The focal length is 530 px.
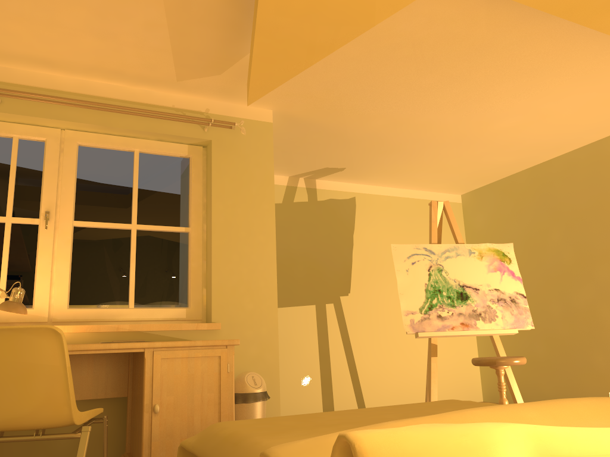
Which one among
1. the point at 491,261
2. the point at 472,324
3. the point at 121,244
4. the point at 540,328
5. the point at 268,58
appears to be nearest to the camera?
the point at 268,58

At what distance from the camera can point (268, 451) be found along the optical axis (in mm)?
1108

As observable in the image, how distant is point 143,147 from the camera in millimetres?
3595

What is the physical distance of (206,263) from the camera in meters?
3.62

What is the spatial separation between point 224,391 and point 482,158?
362 centimetres

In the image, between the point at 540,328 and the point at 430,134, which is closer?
the point at 430,134

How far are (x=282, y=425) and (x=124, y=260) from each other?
2.10 m

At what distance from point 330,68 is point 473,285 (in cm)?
202

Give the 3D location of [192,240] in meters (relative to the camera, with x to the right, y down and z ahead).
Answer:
(-0.76, 0.08, 3.60)

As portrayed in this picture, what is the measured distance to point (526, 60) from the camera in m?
3.37

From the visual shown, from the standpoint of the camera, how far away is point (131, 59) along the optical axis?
3189 millimetres

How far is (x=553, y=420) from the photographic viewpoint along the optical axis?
4.53 feet

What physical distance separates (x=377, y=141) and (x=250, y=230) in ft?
5.24

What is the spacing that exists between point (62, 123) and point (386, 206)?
3587mm

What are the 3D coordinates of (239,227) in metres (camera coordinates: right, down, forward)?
(-0.45, -0.01, 3.62)

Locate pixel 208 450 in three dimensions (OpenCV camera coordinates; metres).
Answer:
(-0.30, 0.68, 1.63)

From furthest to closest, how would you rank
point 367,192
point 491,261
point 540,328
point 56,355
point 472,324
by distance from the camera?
point 367,192 > point 540,328 > point 491,261 > point 472,324 > point 56,355

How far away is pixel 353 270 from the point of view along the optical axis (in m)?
5.56

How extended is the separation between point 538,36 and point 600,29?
1.68 feet

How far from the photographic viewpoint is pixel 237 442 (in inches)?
58.7

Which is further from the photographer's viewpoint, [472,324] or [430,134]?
[430,134]

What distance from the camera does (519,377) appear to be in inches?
215

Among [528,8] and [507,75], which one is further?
[507,75]
